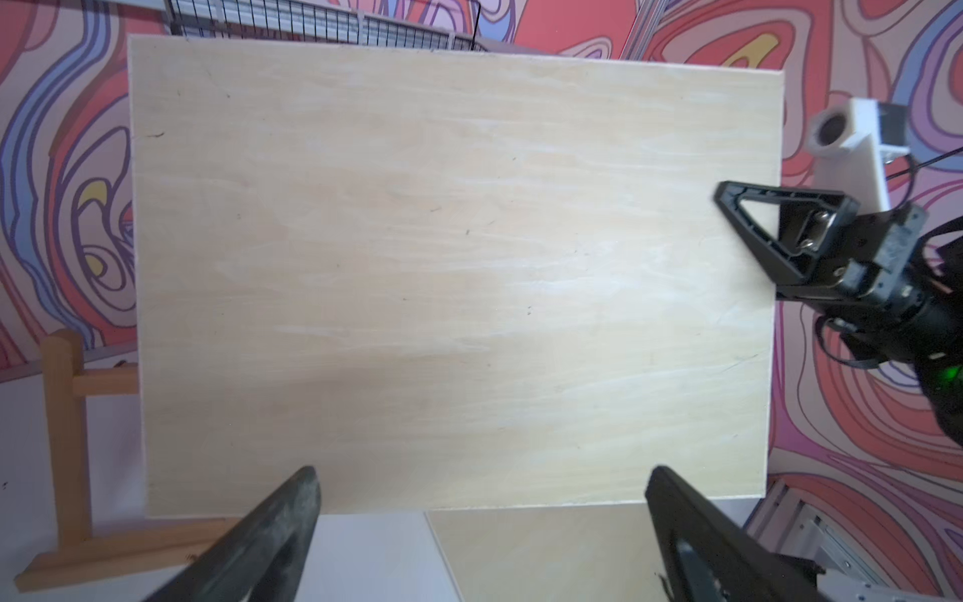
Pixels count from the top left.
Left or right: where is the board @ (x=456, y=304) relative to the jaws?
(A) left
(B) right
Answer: (A)
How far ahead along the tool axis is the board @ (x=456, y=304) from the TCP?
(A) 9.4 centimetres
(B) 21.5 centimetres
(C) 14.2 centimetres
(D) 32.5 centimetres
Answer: (C)
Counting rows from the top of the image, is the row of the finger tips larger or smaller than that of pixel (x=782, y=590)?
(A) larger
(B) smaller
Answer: (B)
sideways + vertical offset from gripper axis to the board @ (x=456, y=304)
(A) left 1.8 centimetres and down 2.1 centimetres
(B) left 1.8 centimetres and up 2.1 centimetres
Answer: (A)
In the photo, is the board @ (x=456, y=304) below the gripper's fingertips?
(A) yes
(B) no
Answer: (B)
